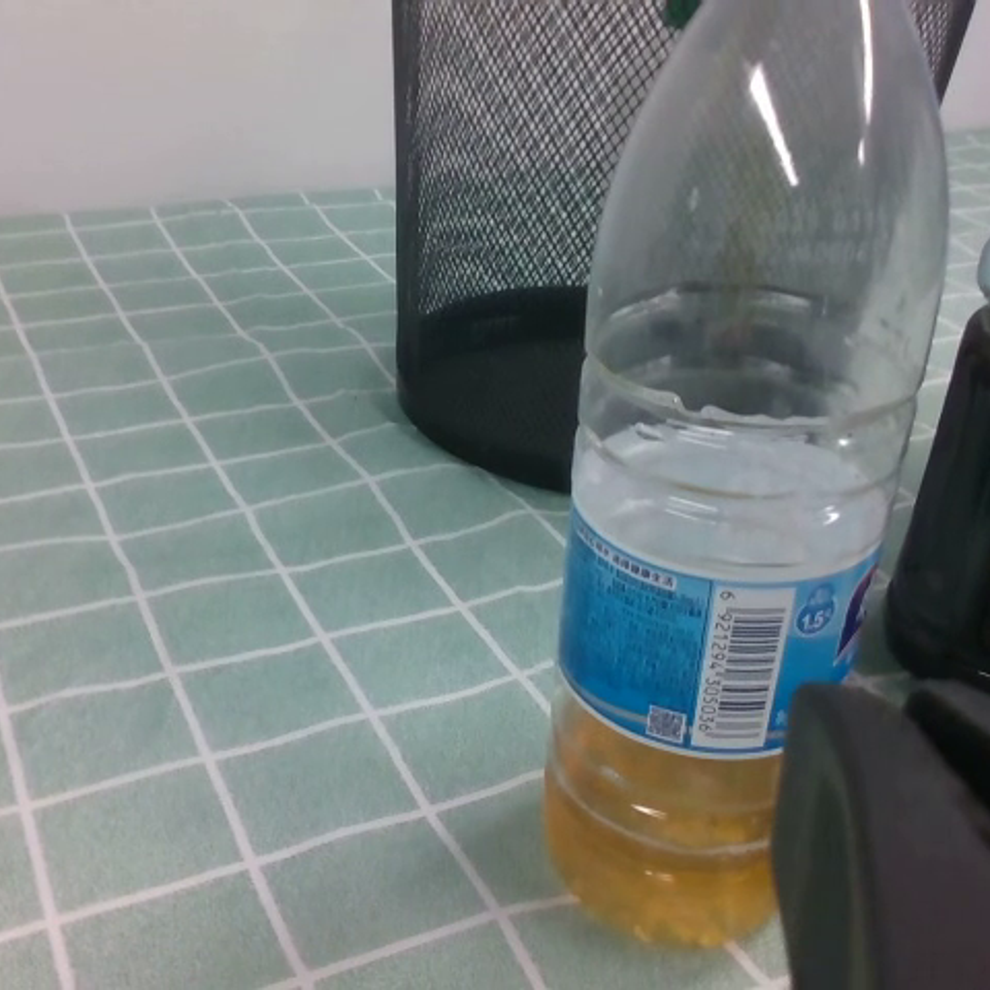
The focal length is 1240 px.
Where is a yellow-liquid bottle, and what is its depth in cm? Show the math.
Pixel: (749, 518)
Endpoints: (576, 435), (894, 491)
Size in pixels = √((894 - 576)² + (491 - 435)²) = 323 px
Real size ≈ 6.0 cm
Distance = focal length × real size / size in pixels = 1240 × 6.0 / 323 = 23.0 cm
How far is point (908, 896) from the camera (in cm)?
7.3
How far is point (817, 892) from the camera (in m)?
0.08
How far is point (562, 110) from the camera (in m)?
0.46
